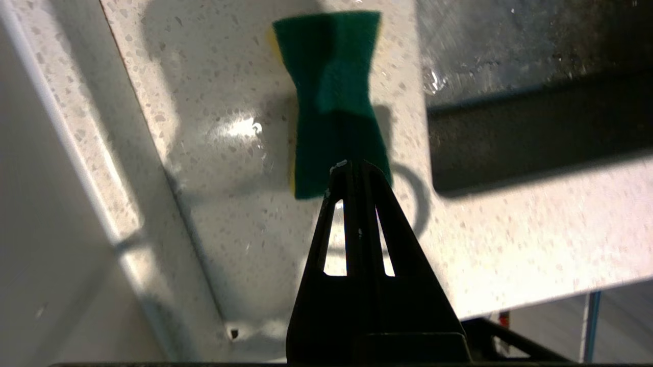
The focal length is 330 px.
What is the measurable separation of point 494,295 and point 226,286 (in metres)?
0.191

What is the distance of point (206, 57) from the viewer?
7.03 inches

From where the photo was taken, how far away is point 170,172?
0.643ft

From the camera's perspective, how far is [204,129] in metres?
0.190

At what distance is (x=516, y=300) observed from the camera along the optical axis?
0.245 m

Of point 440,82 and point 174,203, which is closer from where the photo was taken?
point 174,203

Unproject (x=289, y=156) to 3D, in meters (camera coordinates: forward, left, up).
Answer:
(0.200, 0.023, 0.019)

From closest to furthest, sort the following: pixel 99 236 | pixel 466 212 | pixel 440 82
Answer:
pixel 99 236 → pixel 466 212 → pixel 440 82

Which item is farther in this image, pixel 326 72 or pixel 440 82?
pixel 440 82

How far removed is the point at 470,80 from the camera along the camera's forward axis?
15.95 inches

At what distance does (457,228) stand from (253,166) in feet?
0.450

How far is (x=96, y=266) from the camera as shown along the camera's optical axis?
0.490 feet

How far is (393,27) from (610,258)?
0.227 metres

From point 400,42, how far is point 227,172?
0.401 ft

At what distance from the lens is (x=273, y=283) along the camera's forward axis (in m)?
0.227

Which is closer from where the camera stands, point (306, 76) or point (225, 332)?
point (306, 76)

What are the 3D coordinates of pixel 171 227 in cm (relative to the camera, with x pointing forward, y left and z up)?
(18.9, 8.9, -2.2)

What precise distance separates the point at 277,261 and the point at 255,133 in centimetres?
8.6

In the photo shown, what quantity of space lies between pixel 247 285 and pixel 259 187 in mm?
72

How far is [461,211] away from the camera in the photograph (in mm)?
215

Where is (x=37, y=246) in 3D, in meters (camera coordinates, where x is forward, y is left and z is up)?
(0.123, 0.108, -0.022)

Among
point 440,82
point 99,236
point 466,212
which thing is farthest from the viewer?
point 440,82

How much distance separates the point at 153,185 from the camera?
0.589 ft
